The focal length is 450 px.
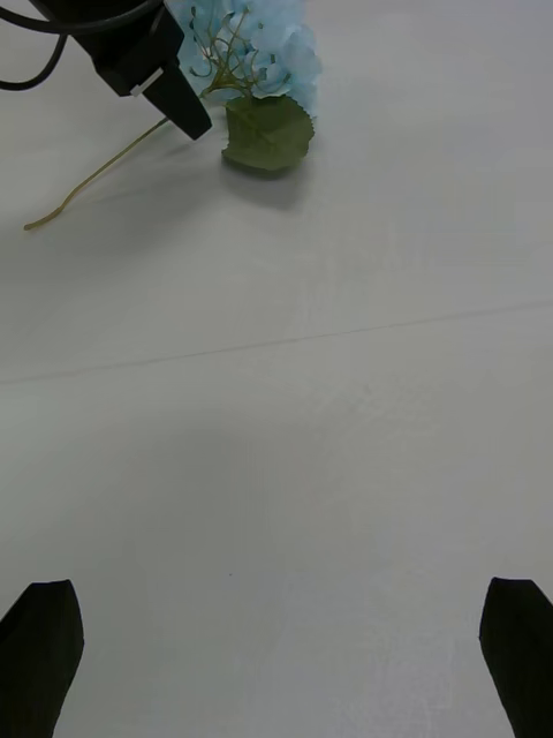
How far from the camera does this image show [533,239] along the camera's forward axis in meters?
0.37

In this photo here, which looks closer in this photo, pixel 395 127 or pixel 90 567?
pixel 90 567

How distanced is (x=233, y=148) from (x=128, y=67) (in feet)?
0.40

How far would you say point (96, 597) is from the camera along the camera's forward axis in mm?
297

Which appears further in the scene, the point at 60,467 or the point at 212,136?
the point at 212,136

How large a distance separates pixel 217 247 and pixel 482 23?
15.08 inches

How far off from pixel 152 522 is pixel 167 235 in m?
0.24

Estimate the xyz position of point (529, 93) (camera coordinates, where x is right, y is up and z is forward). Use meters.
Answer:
(0.249, 0.266, 0.431)

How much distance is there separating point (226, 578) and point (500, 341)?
26.0 cm

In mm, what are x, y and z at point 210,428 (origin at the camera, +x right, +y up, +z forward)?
(-44, -42, 333)

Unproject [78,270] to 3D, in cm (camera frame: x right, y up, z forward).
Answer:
(-16.9, 8.8, 39.8)

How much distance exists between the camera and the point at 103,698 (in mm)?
275

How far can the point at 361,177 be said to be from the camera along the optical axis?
41.0cm

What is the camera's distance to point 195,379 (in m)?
0.35

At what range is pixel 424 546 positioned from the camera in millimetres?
292

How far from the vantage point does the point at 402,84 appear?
17.72 inches

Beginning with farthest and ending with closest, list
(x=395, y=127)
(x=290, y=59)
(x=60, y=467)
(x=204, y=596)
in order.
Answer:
(x=395, y=127)
(x=290, y=59)
(x=60, y=467)
(x=204, y=596)

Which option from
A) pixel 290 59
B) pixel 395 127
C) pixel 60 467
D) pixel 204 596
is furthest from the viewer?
pixel 395 127

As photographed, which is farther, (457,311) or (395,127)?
(395,127)

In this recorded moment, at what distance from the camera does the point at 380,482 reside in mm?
309

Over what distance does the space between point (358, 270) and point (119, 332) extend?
0.20m

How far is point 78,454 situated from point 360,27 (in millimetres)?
521

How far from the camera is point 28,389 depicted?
0.36 m
